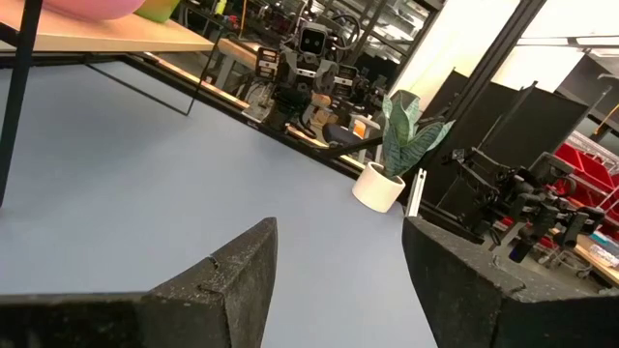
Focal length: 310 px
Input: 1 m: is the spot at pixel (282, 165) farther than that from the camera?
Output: No.
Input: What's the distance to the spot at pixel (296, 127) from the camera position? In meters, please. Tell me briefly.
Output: Roughly 0.744 m from the viewpoint.
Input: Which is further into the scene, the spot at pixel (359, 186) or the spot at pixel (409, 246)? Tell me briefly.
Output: Probably the spot at pixel (359, 186).
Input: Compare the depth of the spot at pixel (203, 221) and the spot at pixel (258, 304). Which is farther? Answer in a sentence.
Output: The farther one is the spot at pixel (203, 221).
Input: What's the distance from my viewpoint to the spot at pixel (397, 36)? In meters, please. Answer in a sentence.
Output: It's 3.171 m away.
